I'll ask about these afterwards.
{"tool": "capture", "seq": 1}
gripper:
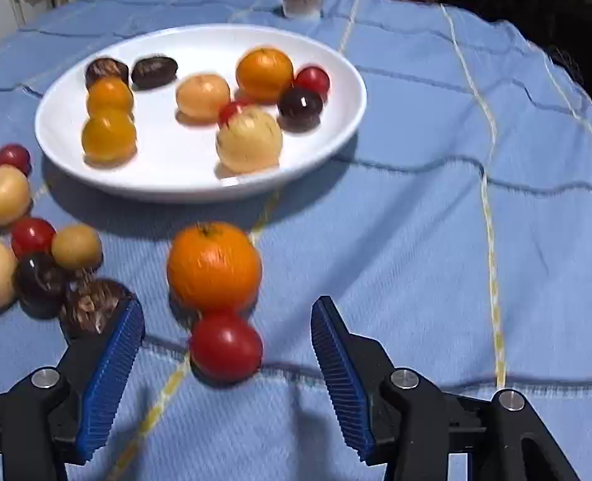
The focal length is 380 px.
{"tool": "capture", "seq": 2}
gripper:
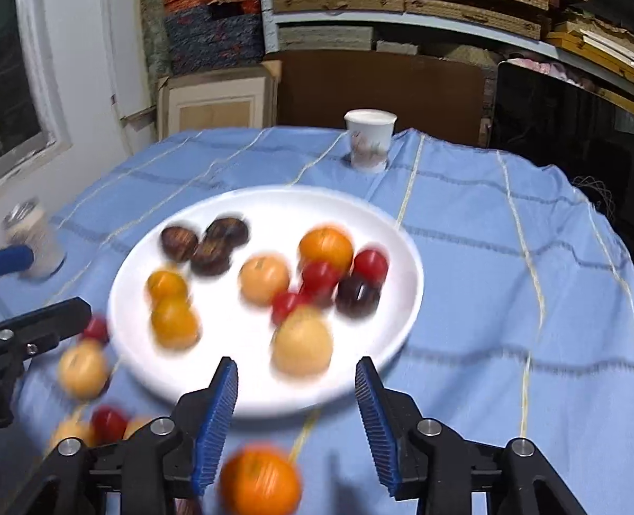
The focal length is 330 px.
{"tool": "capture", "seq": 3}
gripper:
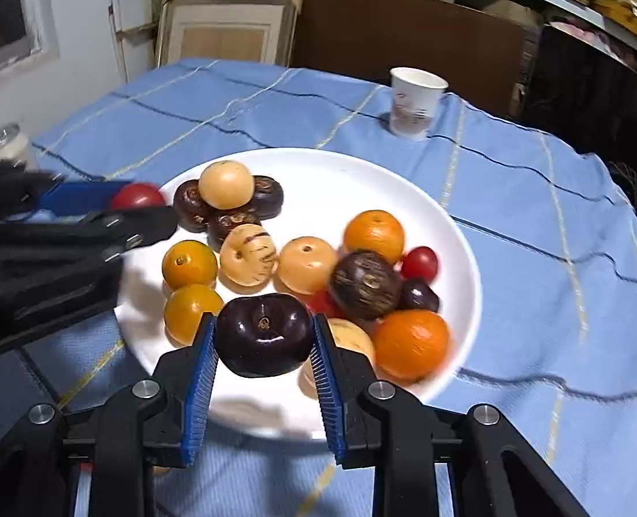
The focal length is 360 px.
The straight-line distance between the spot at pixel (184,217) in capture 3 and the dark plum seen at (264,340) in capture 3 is 19.2 centimeters.
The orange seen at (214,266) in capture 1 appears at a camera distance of 16.3 centimeters.
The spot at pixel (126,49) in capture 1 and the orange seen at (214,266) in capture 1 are 27.9 centimeters apart.
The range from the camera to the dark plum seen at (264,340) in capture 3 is 10.3 centimeters.
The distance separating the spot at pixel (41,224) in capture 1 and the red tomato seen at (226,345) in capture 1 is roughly 12.7 centimeters.
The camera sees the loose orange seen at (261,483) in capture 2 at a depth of 12.8 centimeters.
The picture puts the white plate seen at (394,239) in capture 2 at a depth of 28.3 centimeters.
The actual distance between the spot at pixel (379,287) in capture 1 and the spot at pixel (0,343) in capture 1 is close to 20.5 centimeters.
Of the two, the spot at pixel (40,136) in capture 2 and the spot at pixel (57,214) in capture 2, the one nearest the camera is the spot at pixel (57,214) in capture 2.
